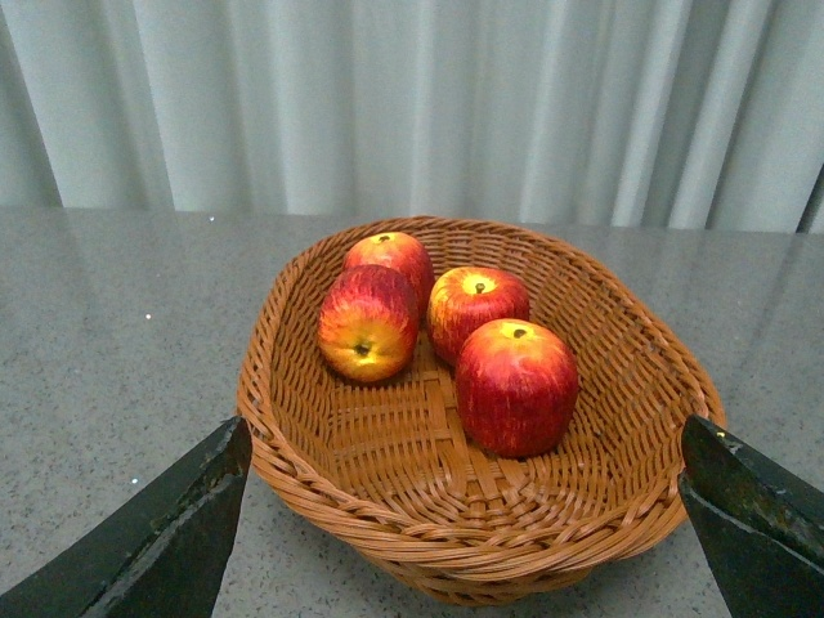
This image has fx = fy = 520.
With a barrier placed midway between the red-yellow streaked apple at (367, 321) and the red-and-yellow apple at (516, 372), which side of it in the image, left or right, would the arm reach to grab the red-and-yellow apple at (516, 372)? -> Right.
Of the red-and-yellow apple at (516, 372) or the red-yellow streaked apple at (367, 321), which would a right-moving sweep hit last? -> The red-and-yellow apple.
